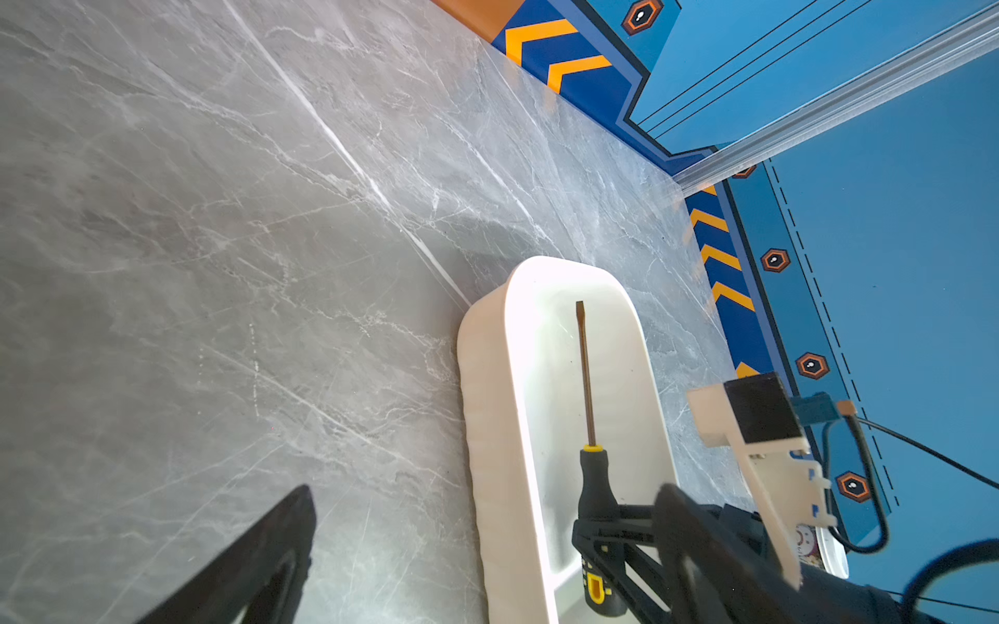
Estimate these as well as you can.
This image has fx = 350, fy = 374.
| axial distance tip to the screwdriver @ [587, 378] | 16cm |
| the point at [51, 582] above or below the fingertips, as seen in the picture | Below |
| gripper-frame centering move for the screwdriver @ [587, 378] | Right by 8cm / down by 8cm |
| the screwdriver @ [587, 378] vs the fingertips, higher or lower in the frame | Higher |
